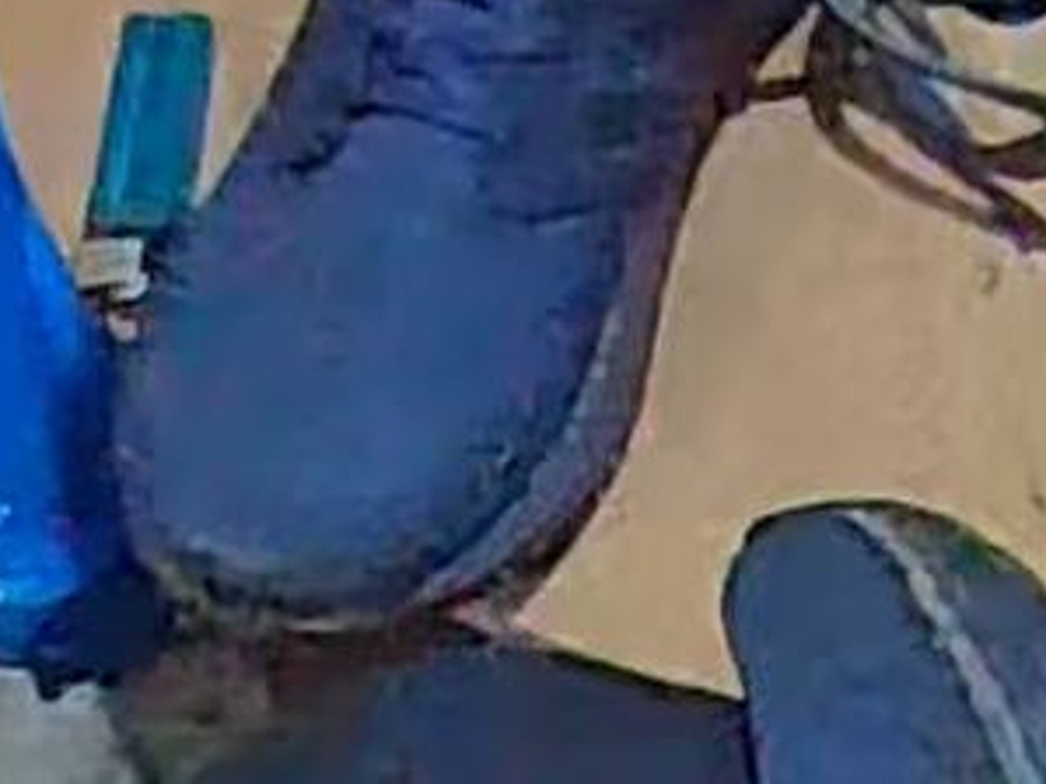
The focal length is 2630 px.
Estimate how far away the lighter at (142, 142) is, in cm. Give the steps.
Endpoints: (177, 11), (114, 308)
Physical span ~ 7.2 cm
Span in the image = sqrt((177 - 114)**2 + (308 - 11)**2) = 304 px
Depth = focal length * physical span / span in the image = 2630 * 7.2 / 304 = 62.3 cm
